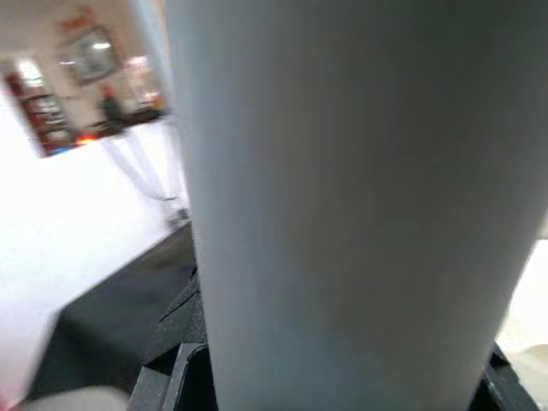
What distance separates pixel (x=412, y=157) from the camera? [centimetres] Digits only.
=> 4.3
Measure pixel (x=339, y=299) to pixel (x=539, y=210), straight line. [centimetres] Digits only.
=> 3.1
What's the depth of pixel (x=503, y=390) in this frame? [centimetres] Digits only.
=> 6.1
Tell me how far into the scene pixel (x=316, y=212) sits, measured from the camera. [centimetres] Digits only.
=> 4.7
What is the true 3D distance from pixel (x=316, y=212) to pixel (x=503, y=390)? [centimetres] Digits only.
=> 4.9
